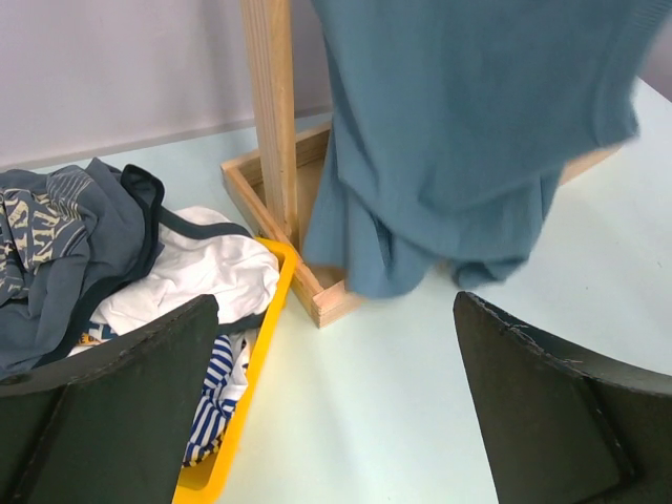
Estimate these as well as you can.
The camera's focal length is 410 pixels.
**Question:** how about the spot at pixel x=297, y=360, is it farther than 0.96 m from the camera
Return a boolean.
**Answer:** false

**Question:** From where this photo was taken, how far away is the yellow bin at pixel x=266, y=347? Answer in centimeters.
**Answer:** about 37.7 cm

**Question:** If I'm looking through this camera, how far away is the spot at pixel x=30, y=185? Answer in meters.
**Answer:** about 0.371 m

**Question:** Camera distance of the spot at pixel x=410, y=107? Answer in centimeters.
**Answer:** about 34.5 cm

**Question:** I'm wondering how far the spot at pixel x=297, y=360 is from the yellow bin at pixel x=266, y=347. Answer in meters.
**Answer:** about 0.066 m

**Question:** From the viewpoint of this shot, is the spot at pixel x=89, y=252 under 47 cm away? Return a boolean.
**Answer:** true

